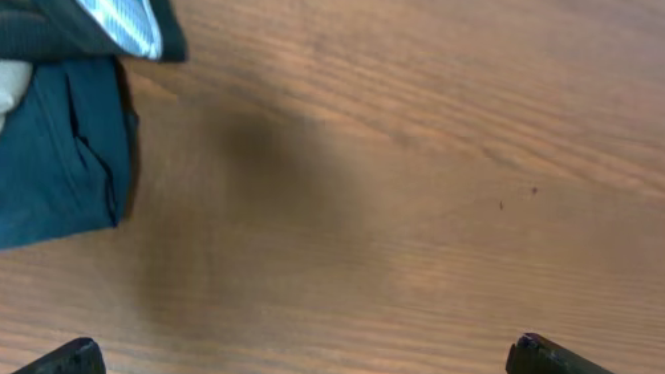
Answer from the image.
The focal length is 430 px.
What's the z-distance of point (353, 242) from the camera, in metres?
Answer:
In camera coordinates, point (353, 242) has a depth of 0.300 meters.
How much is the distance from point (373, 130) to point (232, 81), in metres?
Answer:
Straight-line distance, point (373, 130) to point (232, 81): 0.111 meters.
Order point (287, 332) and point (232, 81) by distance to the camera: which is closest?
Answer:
Between point (232, 81) and point (287, 332), the nearer to the camera turns out to be point (287, 332).
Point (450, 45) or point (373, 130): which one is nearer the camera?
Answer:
For point (450, 45) versus point (373, 130), closer to the camera is point (373, 130).
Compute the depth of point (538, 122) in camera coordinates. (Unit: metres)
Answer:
The image puts point (538, 122) at a depth of 0.392 meters.
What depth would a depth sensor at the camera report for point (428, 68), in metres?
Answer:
The z-distance from the camera to point (428, 68) is 0.374 meters.
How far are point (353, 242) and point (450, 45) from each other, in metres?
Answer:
The actual distance between point (353, 242) and point (450, 45) is close to 0.206 meters.
